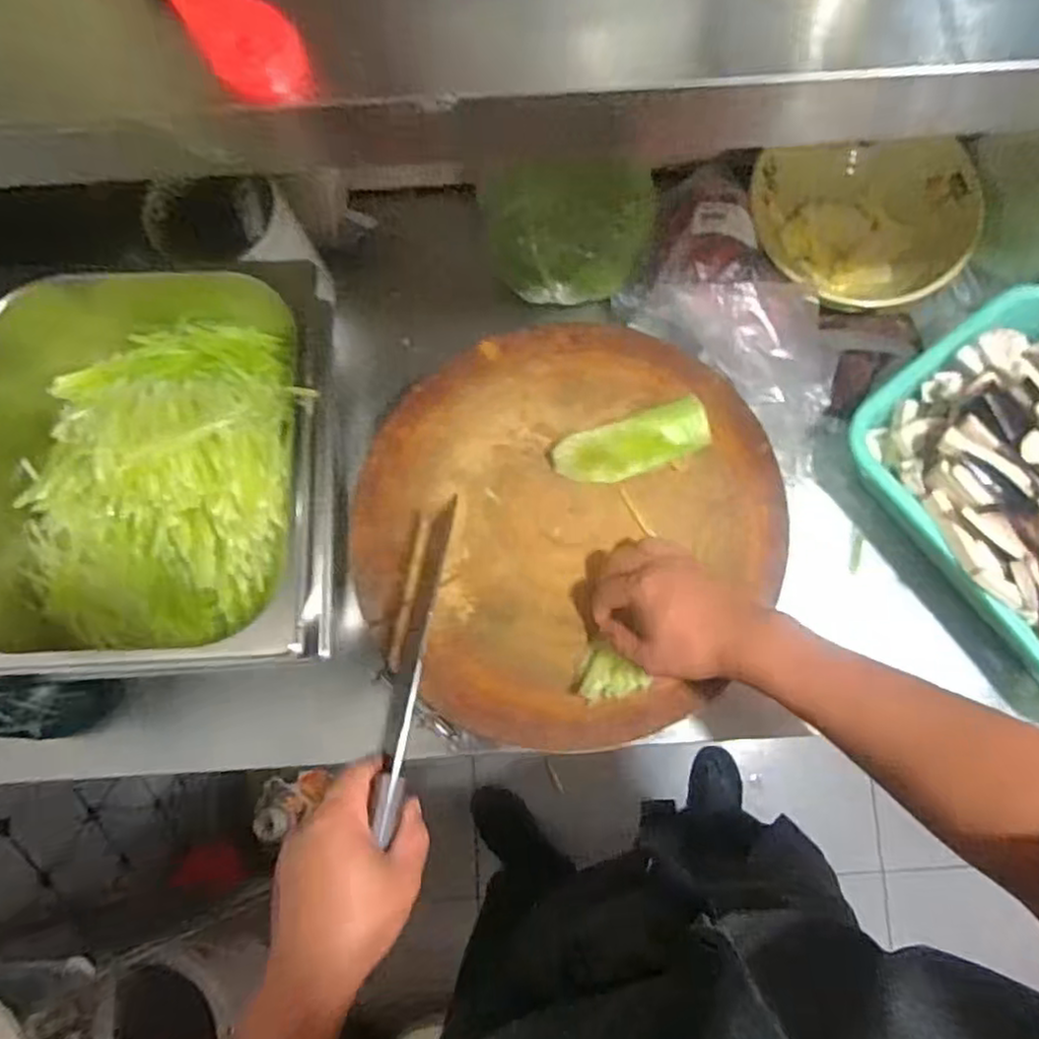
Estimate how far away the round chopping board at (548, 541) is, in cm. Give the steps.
Edges: (348, 538), (789, 538)
Real size ≈ 36.9 cm
Size in the image = 789 - 348 = 441 px
Focal length ≈ 700 px
Depth = focal length × real size / size in the image = 700 × 36.9 / 441 = 58.6 cm
